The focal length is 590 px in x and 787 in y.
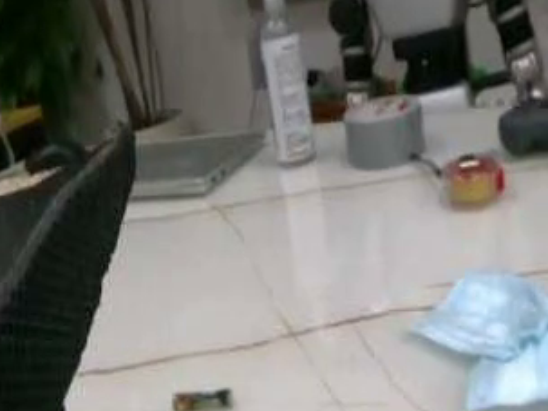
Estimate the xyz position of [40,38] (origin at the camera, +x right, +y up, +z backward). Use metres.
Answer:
(-1.131, 0.612, -2.924)

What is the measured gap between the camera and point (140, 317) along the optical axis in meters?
0.570

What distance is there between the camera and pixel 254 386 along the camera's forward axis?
0.436 meters

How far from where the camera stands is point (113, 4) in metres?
2.817

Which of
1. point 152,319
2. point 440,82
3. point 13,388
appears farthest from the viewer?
point 440,82

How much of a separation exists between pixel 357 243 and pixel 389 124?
0.606 ft

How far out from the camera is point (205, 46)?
2.893m

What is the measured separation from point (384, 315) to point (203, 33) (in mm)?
2548

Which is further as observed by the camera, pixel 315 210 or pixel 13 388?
pixel 315 210

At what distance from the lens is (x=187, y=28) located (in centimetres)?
291.5

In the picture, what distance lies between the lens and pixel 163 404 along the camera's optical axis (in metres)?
0.448

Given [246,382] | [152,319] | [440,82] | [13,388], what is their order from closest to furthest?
[13,388], [246,382], [152,319], [440,82]

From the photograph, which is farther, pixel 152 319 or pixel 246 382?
pixel 152 319

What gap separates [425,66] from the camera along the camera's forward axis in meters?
0.962

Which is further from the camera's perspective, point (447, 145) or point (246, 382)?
point (447, 145)

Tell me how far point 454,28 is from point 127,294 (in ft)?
2.059

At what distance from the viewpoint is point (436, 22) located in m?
0.915

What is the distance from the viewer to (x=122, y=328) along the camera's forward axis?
0.561 metres

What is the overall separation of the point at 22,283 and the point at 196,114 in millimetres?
2970

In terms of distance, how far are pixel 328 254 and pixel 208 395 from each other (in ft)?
0.623

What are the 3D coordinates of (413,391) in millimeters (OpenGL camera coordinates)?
(91, -91, -384)

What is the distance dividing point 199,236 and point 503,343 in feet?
1.301

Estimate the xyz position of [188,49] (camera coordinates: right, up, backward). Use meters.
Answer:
(-0.419, 0.583, -2.940)
